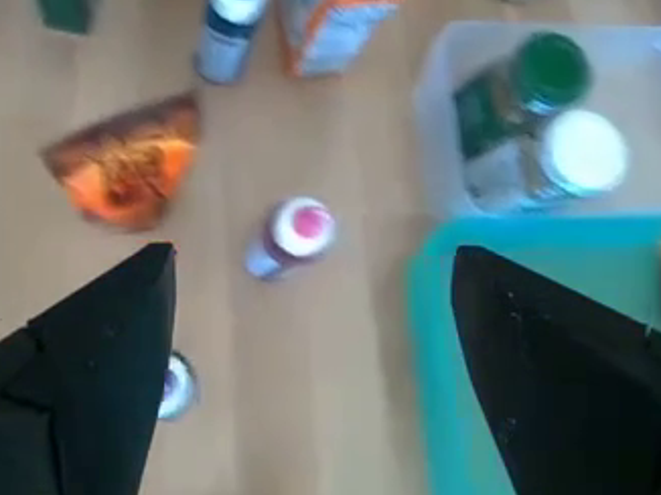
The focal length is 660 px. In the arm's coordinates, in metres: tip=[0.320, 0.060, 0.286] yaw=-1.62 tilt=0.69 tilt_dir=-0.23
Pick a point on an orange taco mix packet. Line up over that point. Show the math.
Orange taco mix packet: pixel (120, 165)
Where the gripper would land: (203, 350)
Gap right in the picture ≈ -0.049 m
Gap up in the picture ≈ 0.087 m
Picture right, in the arm's axes = (cos(yaw), sin(yaw)) = (cos(-1.62), sin(-1.62)) = (-0.049, -0.999)
Picture up, in the arm's axes = (-sin(yaw), cos(yaw)) = (0.999, -0.049)
Move = gap right · picture right + gap up · picture up = -0.049 · (-0.049, -0.999) + 0.087 · (0.999, -0.049) = (0.089, 0.045) m
New position = tip + move = (0.320, 0.060) + (0.089, 0.045) = (0.409, 0.105) m
Distance to move = √(0.089² + 0.045²) = 0.100 m
Lined up before the move (within 0.02 m)? 0.100 ≥ 0.02, so no
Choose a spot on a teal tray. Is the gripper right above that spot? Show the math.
Teal tray: pixel (593, 254)
Where the gripper would land: (203, 350)
Gap right in the picture ≈ 0.268 m
Gap up in the picture ≈ 0.064 m
Picture right, in the arm's axes = (cos(yaw), sin(yaw)) = (cos(-1.62), sin(-1.62)) = (-0.049, -0.999)
Picture up, in the arm's axes = (-sin(yaw), cos(yaw)) = (0.999, -0.049)
Move = gap right · picture right + gap up · picture up = 0.268 · (-0.049, -0.999) + 0.064 · (0.999, -0.049) = (0.051, -0.271) m
New position = tip + move = (0.320, 0.060) + (0.051, -0.271) = (0.371, -0.211) m
Distance to move = √(0.051² + (-0.271)²) = 0.276 m
Lined up (within 0.02 m)? 0.276 ≥ 0.02, so no
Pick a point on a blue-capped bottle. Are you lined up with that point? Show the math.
Blue-capped bottle: pixel (236, 1)
Where the gripper would land: (203, 350)
Gap right in the picture ≈ 0.007 m
Gap up in the picture ≈ 0.179 m
Picture right, in the arm's axes = (cos(yaw), sin(yaw)) = (cos(-1.62), sin(-1.62)) = (-0.049, -0.999)
Picture up, in the arm's axes = (-sin(yaw), cos(yaw)) = (0.999, -0.049)
Move = gap right · picture right + gap up · picture up = 0.007 · (-0.049, -0.999) + 0.179 · (0.999, -0.049) = (0.178, -0.016) m
New position = tip + move = (0.320, 0.060) + (0.178, -0.016) = (0.498, 0.044) m
Distance to move = √(0.178² + (-0.016)²) = 0.179 m
Lined up (within 0.02 m)? 0.179 ≥ 0.02, so no
